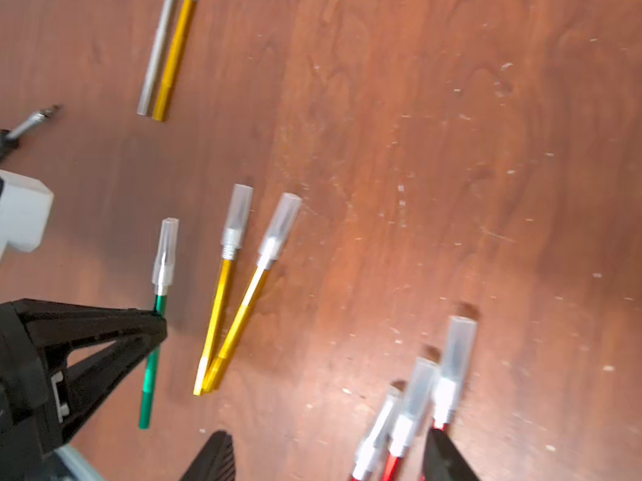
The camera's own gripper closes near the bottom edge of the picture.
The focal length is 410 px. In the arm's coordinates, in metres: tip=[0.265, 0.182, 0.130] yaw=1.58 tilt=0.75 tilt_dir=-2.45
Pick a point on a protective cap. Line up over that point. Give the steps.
Protective cap: at (424, 377)
Going straight down, the gripper lands at: (332, 455)
Offset right in the picture ≈ -0.016 m (as if seen from straight overhead; perspective puts the point's pixel right of the landing spot)
Offset up in the picture ≈ -0.010 m (as if seen from straight overhead; perspective puts the point's pixel above the landing spot)
Picture right, in the arm's axes = (cos(yaw), sin(yaw)) = (cos(1.58), sin(1.58)) = (-0.009, 1.000)
Picture up, in the arm's axes = (-sin(yaw), cos(yaw)) = (-1.000, -0.009)
Move = offset right × picture right + offset up × picture up = -0.016 × (-0.009, 1.000) + (-0.010) × (-1.000, -0.009) = (0.010, -0.016) m
Goal = tip + move = (0.265, 0.182) + (0.010, -0.016) = (0.275, 0.166) m
Length of the move = √(0.010² + (-0.016)²) = 0.019 m
Lined up before moving (within 0.02 m)? 0.019 < 0.02, so yes
